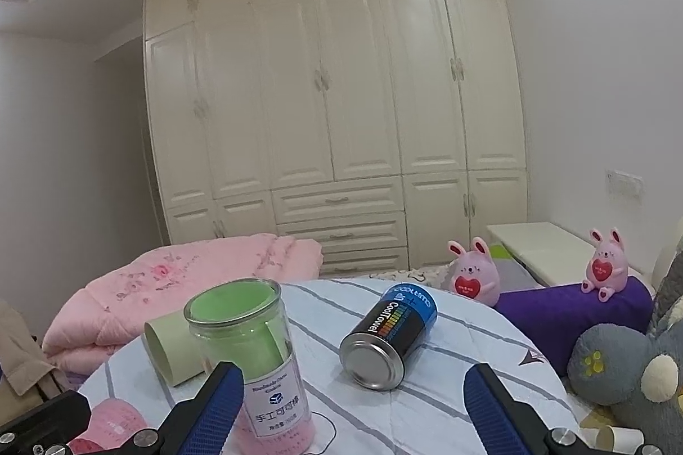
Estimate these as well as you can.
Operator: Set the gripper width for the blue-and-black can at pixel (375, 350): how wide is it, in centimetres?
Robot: 5.4 cm
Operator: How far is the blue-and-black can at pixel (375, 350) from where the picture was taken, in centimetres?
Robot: 29.4 cm
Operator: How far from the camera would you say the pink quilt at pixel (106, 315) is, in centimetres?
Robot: 88.9 cm
